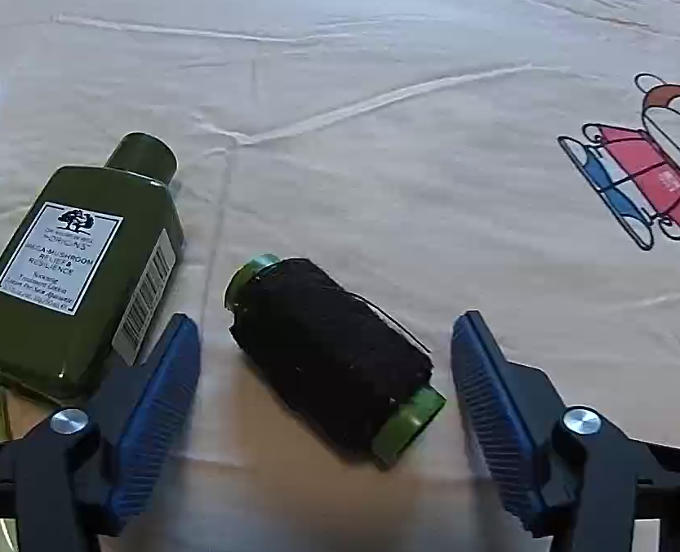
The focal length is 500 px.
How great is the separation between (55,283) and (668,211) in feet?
0.63

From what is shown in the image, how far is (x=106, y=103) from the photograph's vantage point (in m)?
0.17

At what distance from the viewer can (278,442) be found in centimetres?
11.4

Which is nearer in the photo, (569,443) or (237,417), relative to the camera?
(569,443)

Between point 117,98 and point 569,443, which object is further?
point 117,98

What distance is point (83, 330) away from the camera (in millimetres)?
101

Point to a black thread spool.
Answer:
[335,358]

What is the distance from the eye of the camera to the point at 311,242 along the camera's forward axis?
144mm

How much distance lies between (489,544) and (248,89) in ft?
0.55

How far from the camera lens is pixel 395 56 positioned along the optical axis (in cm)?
19.1

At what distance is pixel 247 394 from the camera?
120 mm

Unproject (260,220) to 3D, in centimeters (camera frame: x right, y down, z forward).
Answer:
(-2.4, -1.6, 14.7)

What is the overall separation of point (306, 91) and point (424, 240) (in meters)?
0.08

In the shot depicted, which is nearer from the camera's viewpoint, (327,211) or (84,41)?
(327,211)

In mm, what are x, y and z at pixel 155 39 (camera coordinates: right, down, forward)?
(-83, -104, 197)

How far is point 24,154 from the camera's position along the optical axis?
160mm

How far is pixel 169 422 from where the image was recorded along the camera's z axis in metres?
0.09

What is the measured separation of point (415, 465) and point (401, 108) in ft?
0.40
